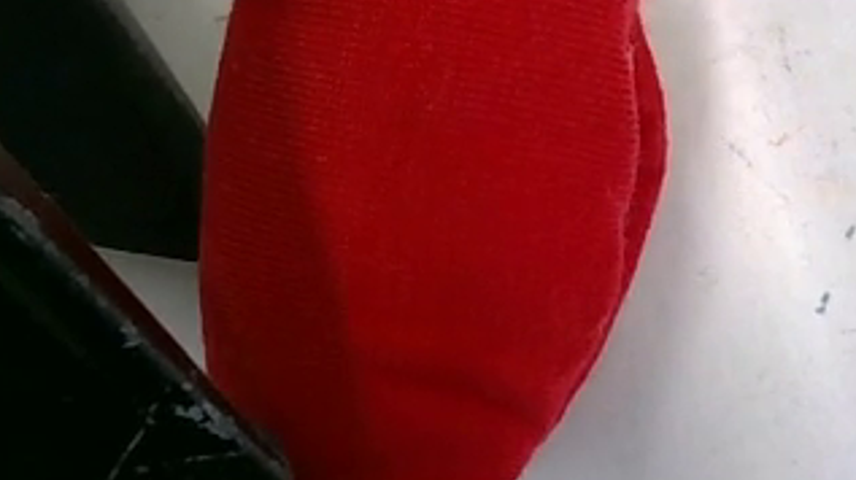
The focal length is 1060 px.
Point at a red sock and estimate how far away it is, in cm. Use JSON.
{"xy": [436, 144], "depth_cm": 9.6}
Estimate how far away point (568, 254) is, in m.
0.102
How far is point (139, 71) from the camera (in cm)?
12.4
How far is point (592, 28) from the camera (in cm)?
9.6
